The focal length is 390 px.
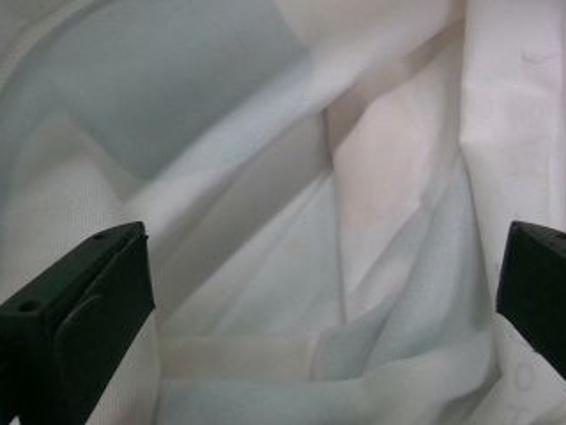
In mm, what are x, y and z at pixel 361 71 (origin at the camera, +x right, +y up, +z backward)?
(35, 62, -170)

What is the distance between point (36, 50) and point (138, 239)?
0.069 m

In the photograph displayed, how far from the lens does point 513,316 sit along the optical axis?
3.41 inches

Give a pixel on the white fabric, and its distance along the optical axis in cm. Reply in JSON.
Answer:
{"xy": [308, 133], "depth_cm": 16.7}

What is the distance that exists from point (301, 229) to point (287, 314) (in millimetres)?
32

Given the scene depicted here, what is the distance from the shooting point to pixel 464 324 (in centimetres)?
13.0

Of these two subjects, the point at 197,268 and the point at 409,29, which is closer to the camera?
the point at 197,268

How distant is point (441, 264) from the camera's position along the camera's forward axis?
5.64 inches

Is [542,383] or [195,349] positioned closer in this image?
[542,383]

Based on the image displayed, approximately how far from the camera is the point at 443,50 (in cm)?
20.4

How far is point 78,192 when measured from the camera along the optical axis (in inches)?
4.54

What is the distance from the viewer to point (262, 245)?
0.483 ft

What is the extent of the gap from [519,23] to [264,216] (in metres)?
0.156

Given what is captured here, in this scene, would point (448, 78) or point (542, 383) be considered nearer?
point (542, 383)

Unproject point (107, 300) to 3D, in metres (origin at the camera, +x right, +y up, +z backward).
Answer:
(-0.034, -0.017, -0.073)

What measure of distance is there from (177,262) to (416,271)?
9.1 cm

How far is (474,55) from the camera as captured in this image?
0.593 feet

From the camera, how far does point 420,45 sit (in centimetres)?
19.1
